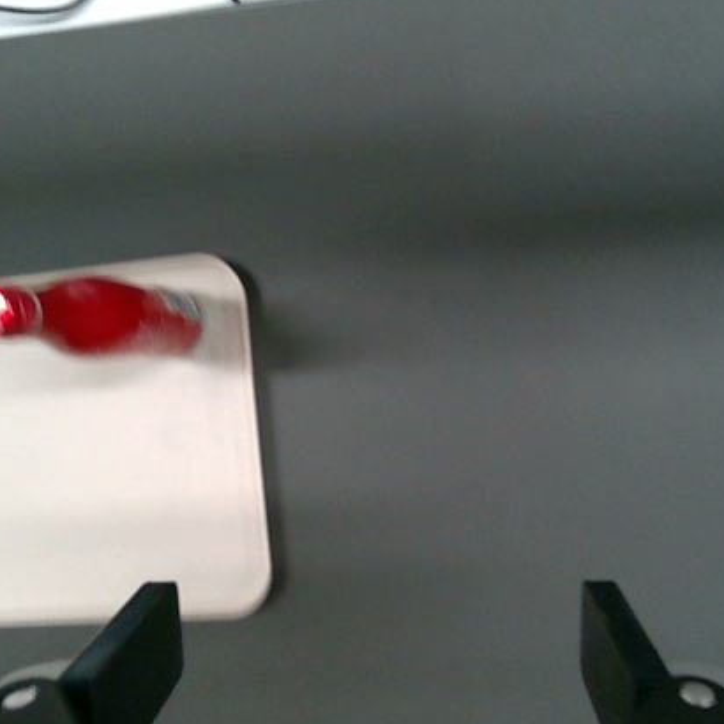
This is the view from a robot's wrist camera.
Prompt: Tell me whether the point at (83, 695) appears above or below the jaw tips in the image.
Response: below

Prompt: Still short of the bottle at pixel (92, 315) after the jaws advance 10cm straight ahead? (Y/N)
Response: Y

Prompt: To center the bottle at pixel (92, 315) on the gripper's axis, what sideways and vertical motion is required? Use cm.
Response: 17.5cm left and 4.9cm up

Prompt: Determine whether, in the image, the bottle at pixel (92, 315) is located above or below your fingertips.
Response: above

